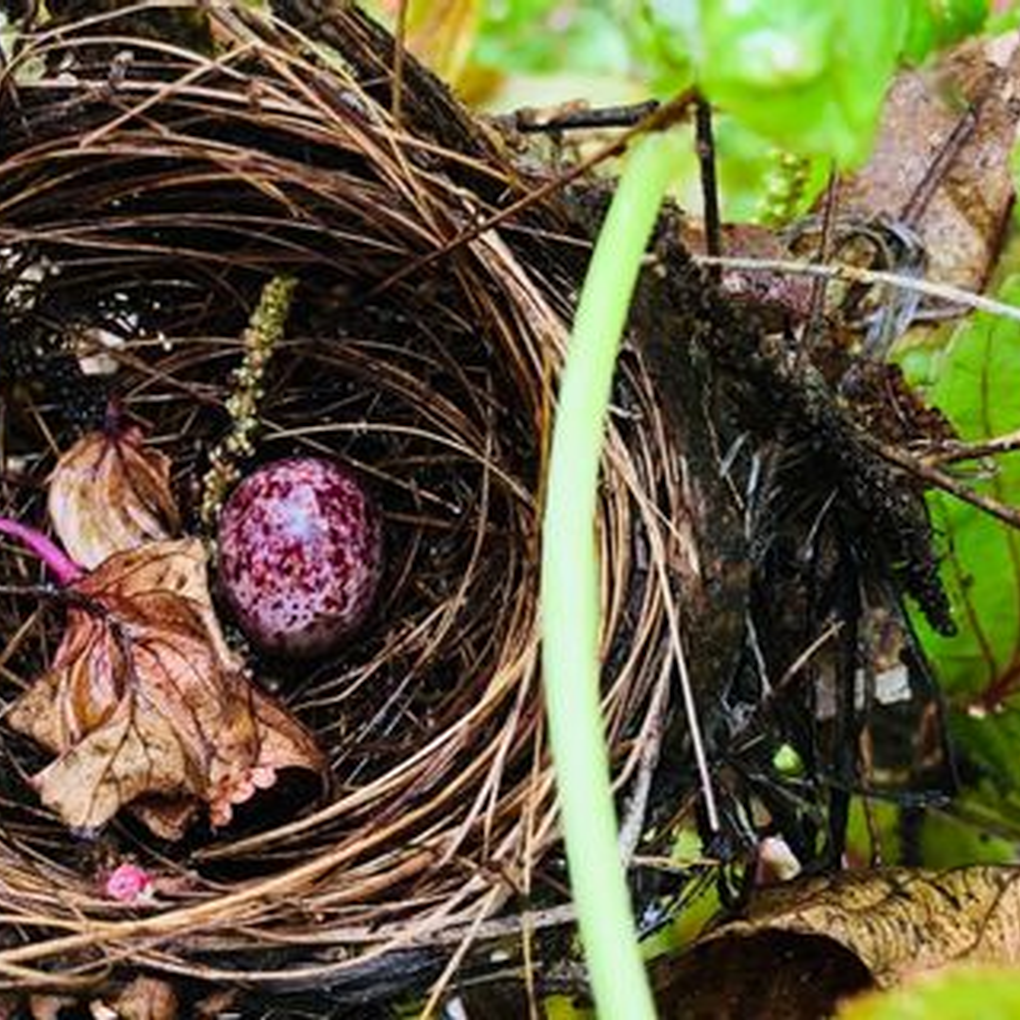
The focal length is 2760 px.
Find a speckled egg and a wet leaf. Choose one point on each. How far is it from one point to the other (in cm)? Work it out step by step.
Speckled egg: pixel (301, 556), depth ≈ 29.8 cm
Wet leaf: pixel (154, 702), depth ≈ 28.0 cm
Difference in the image plane ≈ 2.2 cm
Depth difference = 29.8 - 28.0 = 1.8 cm
Straight-line distance = sqrt(difference in the image plane^2 + depth difference^2) = sqrt(2.2^2 + 1.8^2) = 2.8 cm
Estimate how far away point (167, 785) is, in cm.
27.5
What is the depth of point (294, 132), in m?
0.278
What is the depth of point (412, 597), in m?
0.310
